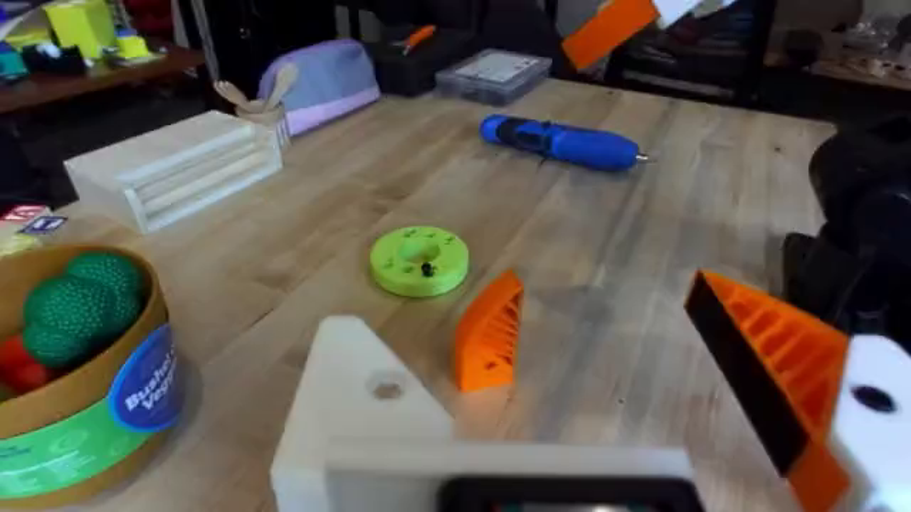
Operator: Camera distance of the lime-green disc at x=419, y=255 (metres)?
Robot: 0.485
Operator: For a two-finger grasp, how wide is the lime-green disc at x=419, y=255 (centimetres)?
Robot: 8.7
